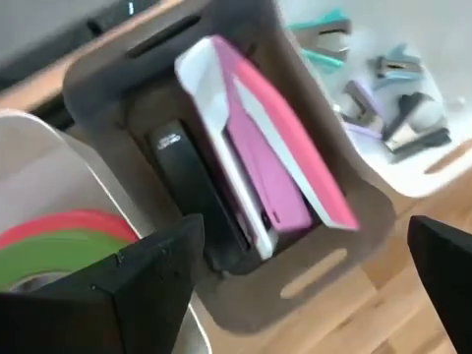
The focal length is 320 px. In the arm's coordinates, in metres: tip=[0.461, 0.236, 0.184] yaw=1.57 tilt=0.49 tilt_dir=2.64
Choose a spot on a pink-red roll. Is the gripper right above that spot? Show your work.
Pink-red roll: at (60, 224)
Going straight down, the gripper lands at: (249, 219)
Error right in the image: about -0.115 m
Error up in the image: about -0.001 m
Image right, in the arm's axes = (cos(yaw), sin(yaw)) = (cos(1.57), sin(1.57)) = (0.001, 1.000)
Image up, in the arm's axes = (-sin(yaw), cos(yaw)) = (-1.000, 0.001)
Move = error right * image right + error up * image up = -0.115 * (0.001, 1.000) + (-0.001) * (-1.000, 0.001) = (0.001, -0.115) m
New position = tip + move = (0.461, 0.236) + (0.001, -0.115) = (0.462, 0.121) m
Distance to move = sqrt(0.001^2 + (-0.115)^2) = 0.115 m
Lined up (within 0.02 m)? 0.115 >= 0.02, so no
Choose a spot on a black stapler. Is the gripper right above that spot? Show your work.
Black stapler: at (190, 187)
Going straight down, the gripper lands at: (249, 219)
Error right in the image: about -0.042 m
Error up in the image: about 0.023 m
Image right, in the arm's axes = (cos(yaw), sin(yaw)) = (cos(1.57), sin(1.57)) = (0.001, 1.000)
Image up, in the arm's axes = (-sin(yaw), cos(yaw)) = (-1.000, 0.001)
Move = error right * image right + error up * image up = -0.042 * (0.001, 1.000) + 0.023 * (-1.000, 0.001) = (-0.023, -0.042) m
New position = tip + move = (0.461, 0.236) + (-0.023, -0.042) = (0.438, 0.194) m
Distance to move = sqrt((-0.023)^2 + (-0.042)^2) = 0.048 m
Lined up (within 0.02 m)? 0.048 >= 0.02, so no
